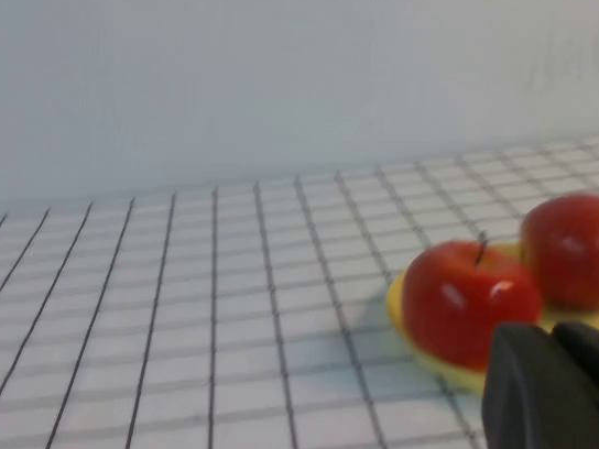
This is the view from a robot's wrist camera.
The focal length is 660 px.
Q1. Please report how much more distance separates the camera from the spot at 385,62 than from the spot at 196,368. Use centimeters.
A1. 24.5

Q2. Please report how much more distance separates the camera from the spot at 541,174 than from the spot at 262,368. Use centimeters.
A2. 25.3

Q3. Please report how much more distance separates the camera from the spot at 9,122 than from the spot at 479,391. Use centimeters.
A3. 26.3

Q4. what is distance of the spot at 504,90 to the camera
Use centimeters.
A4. 72.3

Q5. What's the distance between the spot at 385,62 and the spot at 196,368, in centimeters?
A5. 39.3

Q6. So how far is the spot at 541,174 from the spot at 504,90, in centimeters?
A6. 10.2

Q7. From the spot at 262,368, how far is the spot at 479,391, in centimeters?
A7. 13.7

